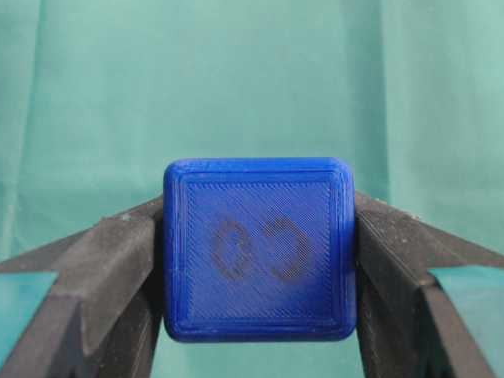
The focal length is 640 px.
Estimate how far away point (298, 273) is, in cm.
14.0
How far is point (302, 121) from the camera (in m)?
0.44
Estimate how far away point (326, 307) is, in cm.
13.9
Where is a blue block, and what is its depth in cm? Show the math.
Position in the image: (260, 229)
Endpoints: (164, 250), (352, 248)
Span in the image = √((352 − 164)² + (250 − 248)²) = 188 px
Physical span ≈ 4.2 cm
Depth = focal length × physical span ÷ span in the image = 640 × 4.2 ÷ 188 = 14.3 cm
